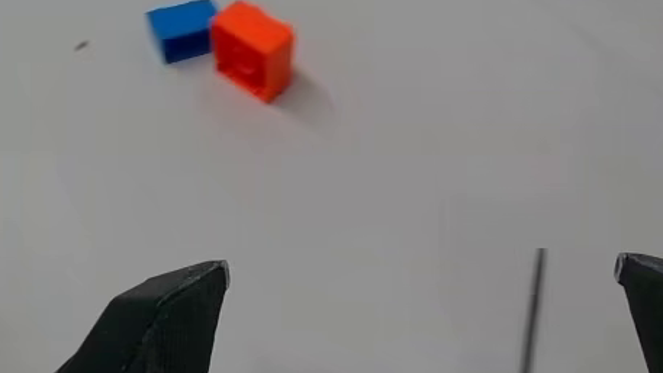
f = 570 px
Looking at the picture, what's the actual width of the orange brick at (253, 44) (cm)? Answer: Approximately 3.9 cm.
